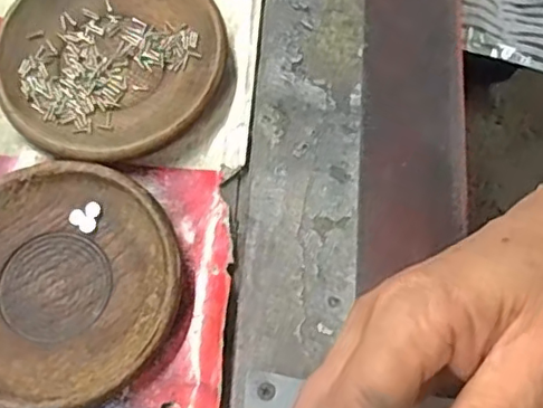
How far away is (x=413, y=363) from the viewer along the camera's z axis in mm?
186

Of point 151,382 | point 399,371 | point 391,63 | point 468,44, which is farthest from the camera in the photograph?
point 468,44

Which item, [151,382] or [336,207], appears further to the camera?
[336,207]

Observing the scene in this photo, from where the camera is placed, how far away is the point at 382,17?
354 millimetres

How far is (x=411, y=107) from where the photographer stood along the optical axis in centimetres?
33.9

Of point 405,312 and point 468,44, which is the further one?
point 468,44

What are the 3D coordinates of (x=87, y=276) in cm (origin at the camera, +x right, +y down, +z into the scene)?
(-8.5, 3.4, 29.8)

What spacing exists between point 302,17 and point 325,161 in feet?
0.274

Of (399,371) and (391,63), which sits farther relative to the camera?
(391,63)

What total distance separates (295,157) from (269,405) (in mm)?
121

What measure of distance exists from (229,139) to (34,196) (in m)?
0.098

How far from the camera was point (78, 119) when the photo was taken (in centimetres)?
32.4

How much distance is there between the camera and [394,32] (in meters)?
0.353

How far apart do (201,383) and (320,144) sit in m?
0.130

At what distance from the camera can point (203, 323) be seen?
0.951 feet

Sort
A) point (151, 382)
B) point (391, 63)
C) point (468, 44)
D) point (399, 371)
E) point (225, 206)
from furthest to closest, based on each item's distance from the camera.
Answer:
point (468, 44) → point (391, 63) → point (225, 206) → point (151, 382) → point (399, 371)

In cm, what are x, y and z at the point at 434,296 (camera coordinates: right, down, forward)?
(4.7, 2.7, 19.5)

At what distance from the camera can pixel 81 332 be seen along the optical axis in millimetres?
287

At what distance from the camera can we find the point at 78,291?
11.64 inches

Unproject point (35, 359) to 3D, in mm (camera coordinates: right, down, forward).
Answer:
(-105, 69, 281)

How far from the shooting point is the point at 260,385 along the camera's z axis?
0.923 ft

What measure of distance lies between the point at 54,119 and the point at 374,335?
206 mm

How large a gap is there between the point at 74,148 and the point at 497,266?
7.78 inches
